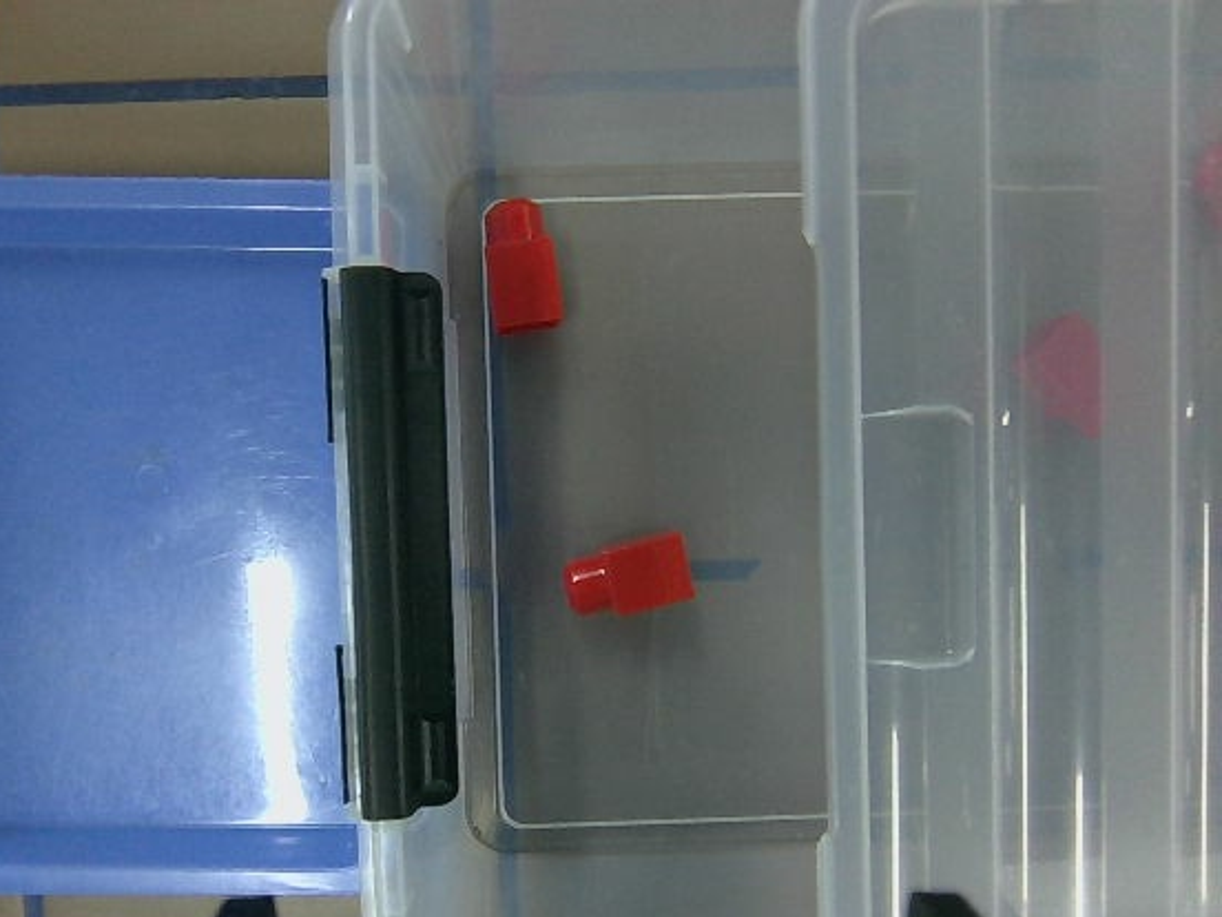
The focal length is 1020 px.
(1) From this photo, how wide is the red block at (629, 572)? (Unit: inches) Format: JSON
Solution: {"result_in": 1.3}
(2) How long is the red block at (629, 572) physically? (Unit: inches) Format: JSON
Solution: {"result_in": 2.3}
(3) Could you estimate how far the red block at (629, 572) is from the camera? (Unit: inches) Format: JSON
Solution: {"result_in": 18.5}
